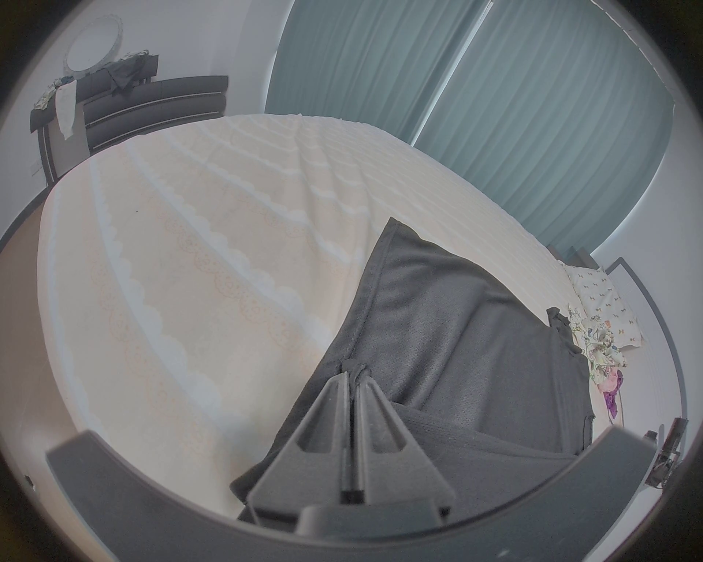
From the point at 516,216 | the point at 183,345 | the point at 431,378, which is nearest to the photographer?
the point at 183,345

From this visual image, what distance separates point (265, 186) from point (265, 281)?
0.478 ft

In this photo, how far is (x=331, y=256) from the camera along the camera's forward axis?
0.17m

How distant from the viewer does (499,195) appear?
112.6 cm

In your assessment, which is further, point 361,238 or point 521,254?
point 521,254

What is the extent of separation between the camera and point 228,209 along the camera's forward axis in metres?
0.16

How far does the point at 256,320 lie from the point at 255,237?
8.0 centimetres

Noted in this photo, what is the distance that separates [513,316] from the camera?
220 millimetres

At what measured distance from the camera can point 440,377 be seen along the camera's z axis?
125mm

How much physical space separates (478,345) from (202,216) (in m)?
0.30

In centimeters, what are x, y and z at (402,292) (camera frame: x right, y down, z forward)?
(4.6, 1.0, 16.6)

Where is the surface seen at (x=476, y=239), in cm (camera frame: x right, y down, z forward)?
(26.7, -9.0, 35.2)

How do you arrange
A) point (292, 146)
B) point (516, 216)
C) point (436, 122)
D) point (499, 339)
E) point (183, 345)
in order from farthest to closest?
point (516, 216)
point (436, 122)
point (292, 146)
point (499, 339)
point (183, 345)

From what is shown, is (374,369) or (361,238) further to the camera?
(361,238)

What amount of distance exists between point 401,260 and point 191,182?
0.868 feet

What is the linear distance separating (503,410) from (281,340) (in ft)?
0.65

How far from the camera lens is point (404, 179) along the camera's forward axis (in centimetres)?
41.2

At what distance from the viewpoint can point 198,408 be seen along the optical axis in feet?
0.23

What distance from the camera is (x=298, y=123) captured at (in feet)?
1.50

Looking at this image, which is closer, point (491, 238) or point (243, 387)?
point (243, 387)

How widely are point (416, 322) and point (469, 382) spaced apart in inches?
2.70

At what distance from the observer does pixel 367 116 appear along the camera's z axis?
120.2 cm

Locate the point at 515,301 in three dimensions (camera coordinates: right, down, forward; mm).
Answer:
(257, 31, 238)
